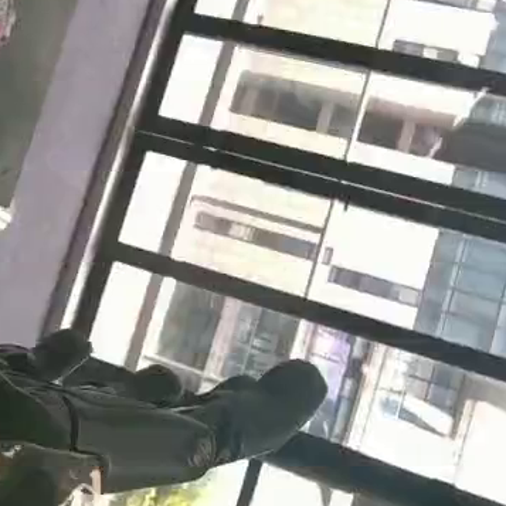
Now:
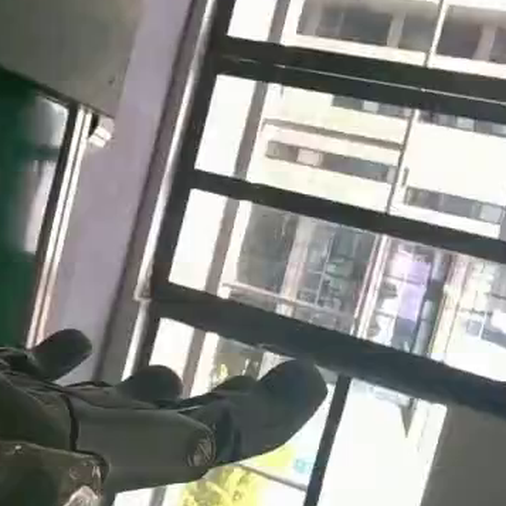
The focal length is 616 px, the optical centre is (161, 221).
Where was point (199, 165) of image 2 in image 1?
[122, 238]
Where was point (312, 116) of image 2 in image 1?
[239, 196]
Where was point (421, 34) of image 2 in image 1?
[347, 124]
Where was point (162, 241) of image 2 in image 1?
[81, 311]
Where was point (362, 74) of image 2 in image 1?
[284, 161]
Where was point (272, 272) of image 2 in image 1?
[197, 345]
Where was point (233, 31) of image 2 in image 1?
[164, 112]
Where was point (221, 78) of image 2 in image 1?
[150, 155]
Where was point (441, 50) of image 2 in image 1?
[364, 140]
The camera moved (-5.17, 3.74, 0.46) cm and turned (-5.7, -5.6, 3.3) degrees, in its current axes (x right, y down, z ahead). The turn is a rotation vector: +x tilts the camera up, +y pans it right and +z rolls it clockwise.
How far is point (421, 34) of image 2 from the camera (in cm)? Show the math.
Match in image 1: (347, 124)
Lens distortion: small
With the camera's turn undone = (347, 124) rotated by (5.7, 5.6, -3.3) degrees = (412, 42)
Shift in x = 412 - 421 = -9 px, too small to triangulate
Depth ≈ 216.9 cm
